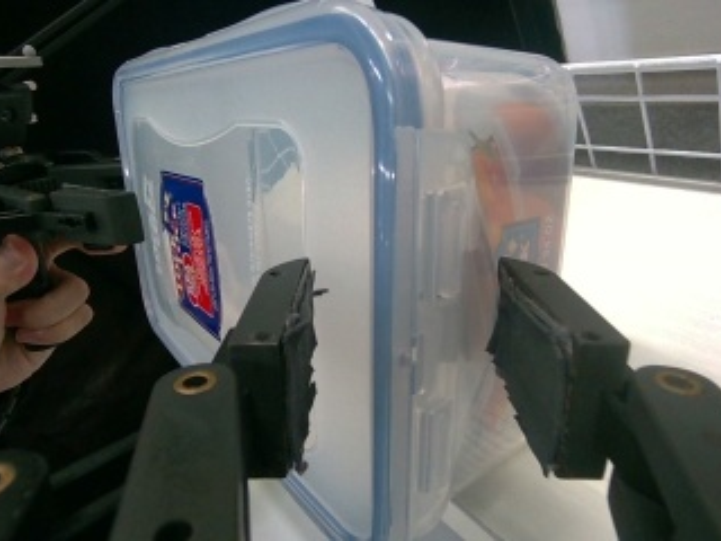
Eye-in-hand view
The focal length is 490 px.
Work out how far the point at 438,206 is from the point at 107,113. Give it in m. Return JSON.

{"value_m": 1.179}

Now determine: the point at 107,113 or the point at 50,161, which is farther from the camera? Return JSON.

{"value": "point at 107,113"}

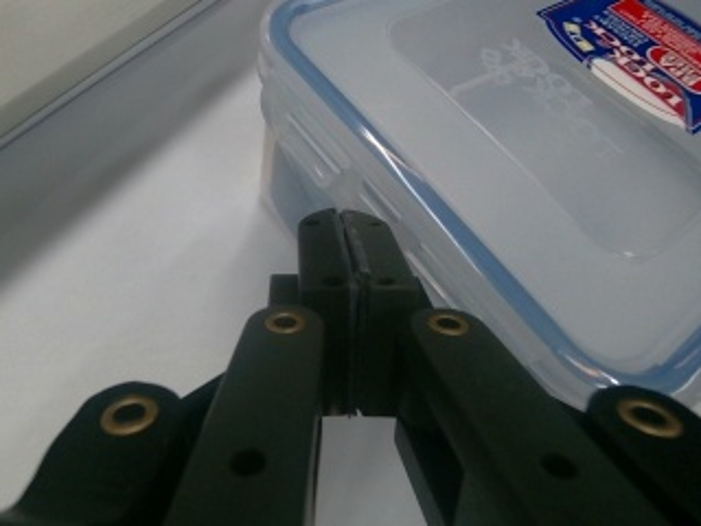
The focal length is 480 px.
Work out how far the point at 259,498 is from the point at 404,399. Give it in m. Return JSON.

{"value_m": 0.039}

Now determine: the point at 259,498 or the point at 93,167, which is farther from the camera? Return JSON.

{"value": "point at 93,167"}

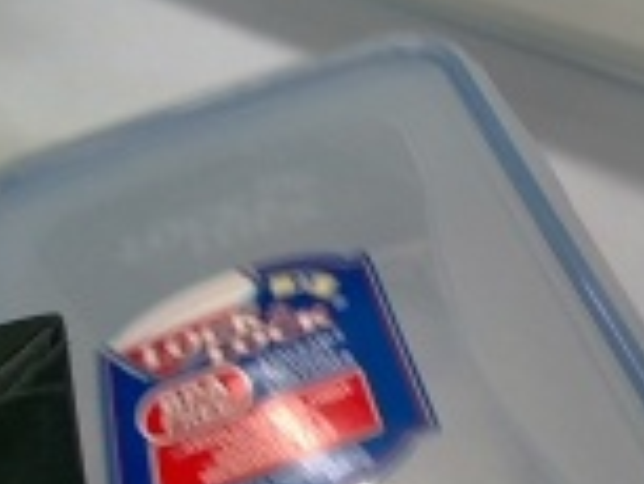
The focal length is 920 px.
Work out how far the point at 582,94 is from the point at 515,6. Give it in m. Return JSON.

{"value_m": 0.043}

Now determine: the point at 608,343 or the point at 141,69, which is farther from the camera? Return JSON.

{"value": "point at 141,69"}

